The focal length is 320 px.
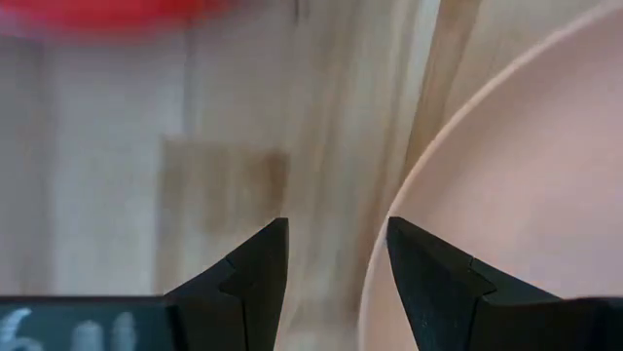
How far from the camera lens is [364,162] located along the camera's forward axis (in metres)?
0.122

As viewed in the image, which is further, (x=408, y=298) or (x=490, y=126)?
(x=490, y=126)

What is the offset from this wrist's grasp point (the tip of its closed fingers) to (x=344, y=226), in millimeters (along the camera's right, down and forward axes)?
(2, 0, 17)

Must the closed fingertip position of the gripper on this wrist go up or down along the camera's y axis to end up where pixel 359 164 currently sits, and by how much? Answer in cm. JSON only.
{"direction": "up", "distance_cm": 2.5}

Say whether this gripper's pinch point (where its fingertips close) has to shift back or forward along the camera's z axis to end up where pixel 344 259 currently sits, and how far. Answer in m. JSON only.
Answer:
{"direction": "forward", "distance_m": 0.021}

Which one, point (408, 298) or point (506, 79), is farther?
point (506, 79)

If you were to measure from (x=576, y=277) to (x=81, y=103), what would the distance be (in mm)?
210

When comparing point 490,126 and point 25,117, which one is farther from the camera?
point 490,126

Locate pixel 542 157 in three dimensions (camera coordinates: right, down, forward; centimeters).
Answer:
(9.3, -0.9, 12.7)

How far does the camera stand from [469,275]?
66 millimetres

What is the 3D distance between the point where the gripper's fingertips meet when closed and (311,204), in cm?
1.9

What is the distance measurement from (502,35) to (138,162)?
0.140 metres

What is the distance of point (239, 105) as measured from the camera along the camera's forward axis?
106 millimetres

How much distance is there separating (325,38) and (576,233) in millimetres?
137

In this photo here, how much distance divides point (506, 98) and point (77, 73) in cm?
14.2

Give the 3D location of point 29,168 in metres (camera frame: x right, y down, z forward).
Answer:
(-0.089, -0.003, 0.097)

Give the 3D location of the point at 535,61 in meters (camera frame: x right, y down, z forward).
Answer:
(0.079, -0.041, 0.111)

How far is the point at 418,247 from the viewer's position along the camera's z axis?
83mm

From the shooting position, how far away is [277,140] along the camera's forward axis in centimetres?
11.2

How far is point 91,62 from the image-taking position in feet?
0.301

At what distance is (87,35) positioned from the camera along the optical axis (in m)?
0.088

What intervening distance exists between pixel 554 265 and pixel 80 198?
7.56 inches

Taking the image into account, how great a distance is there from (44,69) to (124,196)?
1.69 inches

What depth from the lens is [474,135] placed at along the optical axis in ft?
0.383

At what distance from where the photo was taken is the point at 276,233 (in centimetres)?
9.0
